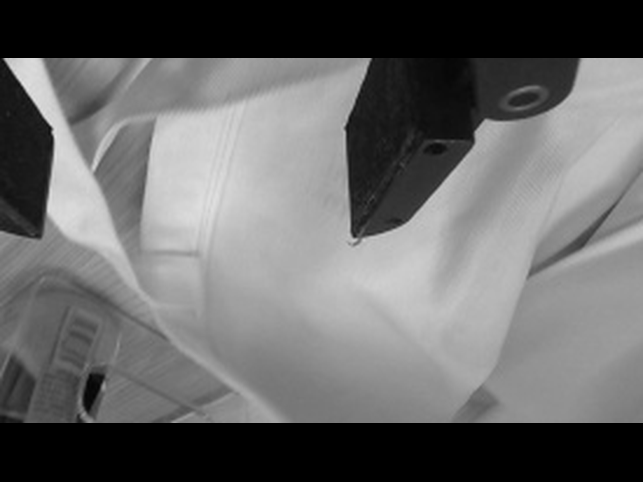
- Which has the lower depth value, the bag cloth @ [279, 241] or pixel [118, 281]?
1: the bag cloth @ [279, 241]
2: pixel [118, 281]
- 1
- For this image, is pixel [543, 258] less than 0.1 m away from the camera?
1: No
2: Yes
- 1
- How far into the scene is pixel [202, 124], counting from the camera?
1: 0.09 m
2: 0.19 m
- 2
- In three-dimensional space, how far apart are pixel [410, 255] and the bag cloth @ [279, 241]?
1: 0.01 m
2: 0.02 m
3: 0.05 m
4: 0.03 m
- 3
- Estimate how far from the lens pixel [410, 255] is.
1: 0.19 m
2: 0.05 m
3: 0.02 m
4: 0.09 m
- 1
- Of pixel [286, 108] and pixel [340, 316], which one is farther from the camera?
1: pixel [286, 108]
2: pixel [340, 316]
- 2
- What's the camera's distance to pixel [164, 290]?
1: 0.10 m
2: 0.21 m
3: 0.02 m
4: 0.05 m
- 2
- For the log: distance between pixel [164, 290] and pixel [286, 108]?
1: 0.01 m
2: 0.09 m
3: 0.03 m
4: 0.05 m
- 2
